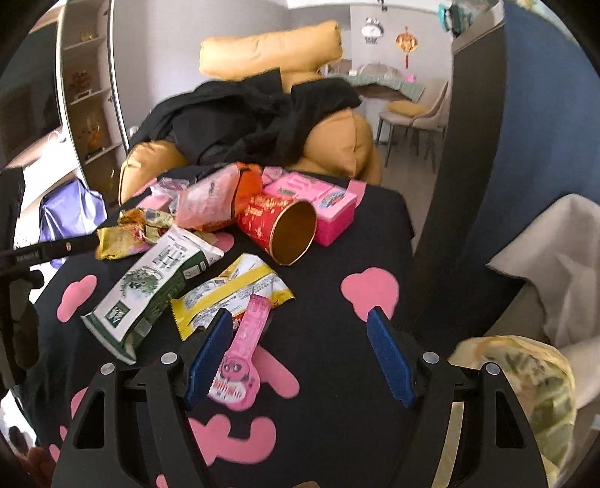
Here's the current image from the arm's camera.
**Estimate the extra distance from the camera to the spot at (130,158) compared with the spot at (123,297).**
about 32.1 centimetres

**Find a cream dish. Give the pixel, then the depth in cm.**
I can't spot any cream dish.

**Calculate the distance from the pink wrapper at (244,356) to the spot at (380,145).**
about 256.8 centimetres

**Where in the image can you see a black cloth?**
(353,249)

